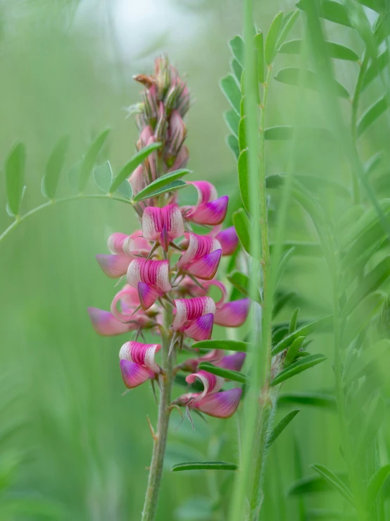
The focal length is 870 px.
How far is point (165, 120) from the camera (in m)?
0.203
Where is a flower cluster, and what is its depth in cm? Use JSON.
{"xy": [162, 267], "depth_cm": 18.9}
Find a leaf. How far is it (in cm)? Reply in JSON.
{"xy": [330, 48], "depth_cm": 20.7}
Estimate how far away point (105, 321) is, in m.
0.207
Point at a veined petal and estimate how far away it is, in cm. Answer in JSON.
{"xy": [108, 323], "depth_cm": 20.7}
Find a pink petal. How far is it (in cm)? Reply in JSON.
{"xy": [219, 403], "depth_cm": 19.4}
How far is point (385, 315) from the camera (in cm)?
18.5
